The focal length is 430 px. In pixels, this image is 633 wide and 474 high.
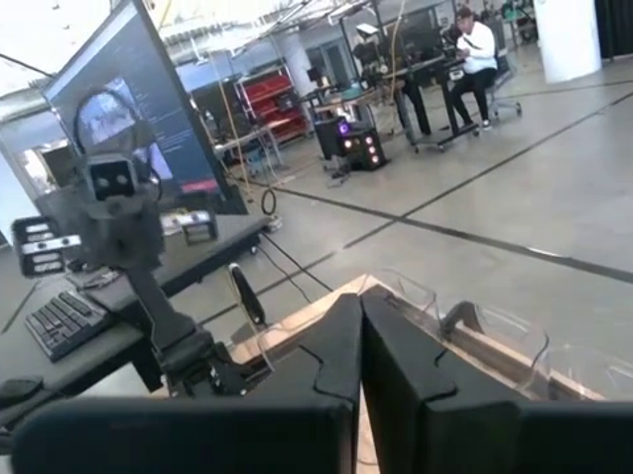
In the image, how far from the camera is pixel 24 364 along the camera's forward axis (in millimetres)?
982

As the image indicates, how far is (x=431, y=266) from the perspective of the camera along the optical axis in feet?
8.871

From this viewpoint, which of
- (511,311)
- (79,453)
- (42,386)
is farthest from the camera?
(511,311)

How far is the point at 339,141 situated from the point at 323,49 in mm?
1221

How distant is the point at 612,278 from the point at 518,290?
419 mm

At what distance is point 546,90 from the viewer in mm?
5537

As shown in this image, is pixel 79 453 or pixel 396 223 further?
pixel 396 223

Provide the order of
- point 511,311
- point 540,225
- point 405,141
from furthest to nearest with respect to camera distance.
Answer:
point 405,141 > point 540,225 > point 511,311

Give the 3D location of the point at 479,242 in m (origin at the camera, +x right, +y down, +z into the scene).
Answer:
(1.059, 0.038, 2.783)

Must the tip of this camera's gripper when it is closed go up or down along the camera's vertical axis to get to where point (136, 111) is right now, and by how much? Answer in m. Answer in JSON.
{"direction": "up", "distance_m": 0.285}

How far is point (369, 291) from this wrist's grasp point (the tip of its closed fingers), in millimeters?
766

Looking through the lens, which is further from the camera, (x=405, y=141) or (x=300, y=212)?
(x=405, y=141)

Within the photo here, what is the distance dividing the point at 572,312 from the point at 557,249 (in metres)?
0.585

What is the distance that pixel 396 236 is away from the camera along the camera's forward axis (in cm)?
328.5

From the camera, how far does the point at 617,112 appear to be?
4.059 m

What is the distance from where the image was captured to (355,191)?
4.571m

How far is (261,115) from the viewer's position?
5.537 metres

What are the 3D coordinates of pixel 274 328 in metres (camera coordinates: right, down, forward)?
(-0.085, 0.188, 0.885)

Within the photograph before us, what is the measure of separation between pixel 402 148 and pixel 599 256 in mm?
3533

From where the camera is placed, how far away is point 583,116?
428.0cm

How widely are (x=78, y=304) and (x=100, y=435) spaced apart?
128.6 cm

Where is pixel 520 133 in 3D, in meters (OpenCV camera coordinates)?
(2.126, -1.080, 4.454)

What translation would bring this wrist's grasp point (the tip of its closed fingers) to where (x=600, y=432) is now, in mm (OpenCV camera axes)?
(12, -3, -74)

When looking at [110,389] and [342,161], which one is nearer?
[110,389]

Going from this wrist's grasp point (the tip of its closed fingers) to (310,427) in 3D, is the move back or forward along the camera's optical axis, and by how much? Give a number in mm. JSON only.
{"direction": "back", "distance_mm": 74}

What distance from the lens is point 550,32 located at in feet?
17.160

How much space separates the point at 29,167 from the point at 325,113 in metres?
3.384
